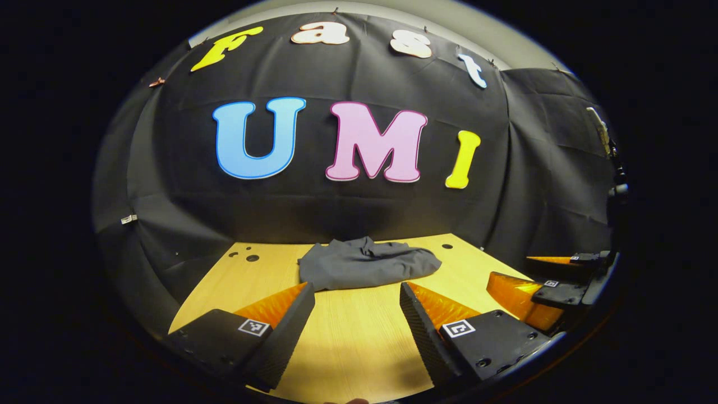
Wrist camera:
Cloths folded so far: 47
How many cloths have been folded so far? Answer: 47 cloths
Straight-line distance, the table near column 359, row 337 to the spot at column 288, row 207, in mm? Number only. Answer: 531
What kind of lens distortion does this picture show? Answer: Strong fisheye curvature with dark corners.
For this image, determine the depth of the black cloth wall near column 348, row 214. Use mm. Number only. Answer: 681
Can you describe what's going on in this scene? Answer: A fisheye view shows a light wooden table with a crumpled dark grey cloth lying on it. Black and orange gripper fingers reach in from the bottom, and behind the table hangs a black fabric backdrop with colourful letters spelling "Fast UMI".
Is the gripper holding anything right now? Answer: No, its jaws are empty.
